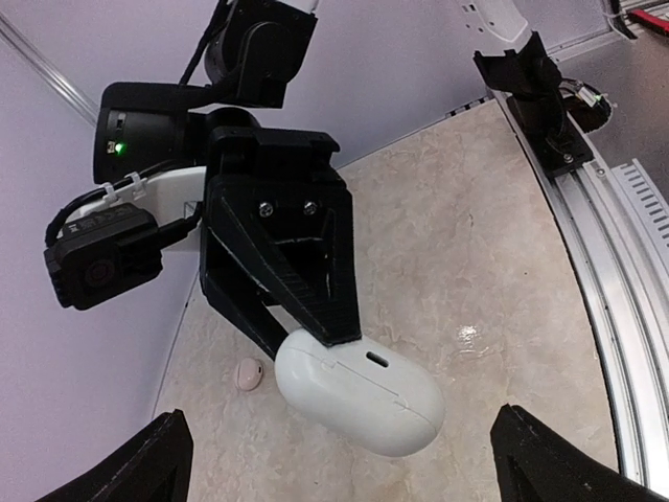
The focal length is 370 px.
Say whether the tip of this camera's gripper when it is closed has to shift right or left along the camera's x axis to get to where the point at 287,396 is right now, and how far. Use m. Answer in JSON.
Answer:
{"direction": "left", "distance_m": 0.018}

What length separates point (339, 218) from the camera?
0.16m

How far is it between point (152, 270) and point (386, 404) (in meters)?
0.12

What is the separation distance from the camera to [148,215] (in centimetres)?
14.6

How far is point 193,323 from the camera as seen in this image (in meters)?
0.69

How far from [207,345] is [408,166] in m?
0.46

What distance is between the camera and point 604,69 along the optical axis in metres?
0.42

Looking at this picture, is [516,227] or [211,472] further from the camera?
[211,472]

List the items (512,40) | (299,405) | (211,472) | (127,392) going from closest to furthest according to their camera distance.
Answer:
1. (299,405)
2. (512,40)
3. (211,472)
4. (127,392)

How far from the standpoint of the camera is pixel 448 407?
0.32 metres

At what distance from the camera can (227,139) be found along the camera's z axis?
0.15 meters

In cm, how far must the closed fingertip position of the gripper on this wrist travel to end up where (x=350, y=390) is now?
2.2

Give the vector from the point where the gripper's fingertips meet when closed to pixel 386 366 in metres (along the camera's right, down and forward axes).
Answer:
(0.017, -0.010, 0.031)

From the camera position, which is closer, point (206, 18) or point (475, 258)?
point (475, 258)

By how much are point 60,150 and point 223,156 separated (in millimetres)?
727

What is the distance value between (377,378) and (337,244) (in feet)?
0.20

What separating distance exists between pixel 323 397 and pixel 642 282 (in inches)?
12.73

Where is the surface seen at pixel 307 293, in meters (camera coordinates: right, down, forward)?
(-0.010, 0.015, 0.133)

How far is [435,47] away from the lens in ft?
1.86

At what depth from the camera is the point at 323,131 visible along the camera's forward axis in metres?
0.73

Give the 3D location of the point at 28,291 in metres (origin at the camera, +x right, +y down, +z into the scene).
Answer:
(-0.547, 0.071, 0.497)

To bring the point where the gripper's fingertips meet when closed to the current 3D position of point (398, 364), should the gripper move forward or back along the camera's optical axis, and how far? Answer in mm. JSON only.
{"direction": "forward", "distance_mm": 32}

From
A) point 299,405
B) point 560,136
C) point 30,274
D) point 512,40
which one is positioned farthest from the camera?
point 30,274

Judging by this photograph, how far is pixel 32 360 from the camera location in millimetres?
466

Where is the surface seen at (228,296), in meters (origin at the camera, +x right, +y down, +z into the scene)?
(-0.050, 0.021, 0.169)

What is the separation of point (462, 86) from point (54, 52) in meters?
0.88

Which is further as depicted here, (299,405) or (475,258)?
(475,258)
